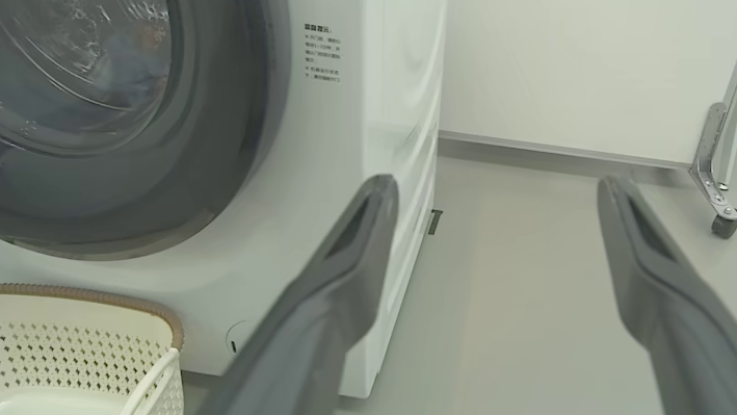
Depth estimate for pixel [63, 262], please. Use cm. 60.7 centimeters
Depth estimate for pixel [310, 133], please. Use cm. 44.6 centimeters
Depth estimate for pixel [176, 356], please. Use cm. 53.5 centimeters
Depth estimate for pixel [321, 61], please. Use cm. 41.1 centimeters
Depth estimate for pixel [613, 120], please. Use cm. 101.0 centimeters
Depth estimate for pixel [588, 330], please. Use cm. 73.0 centimeters
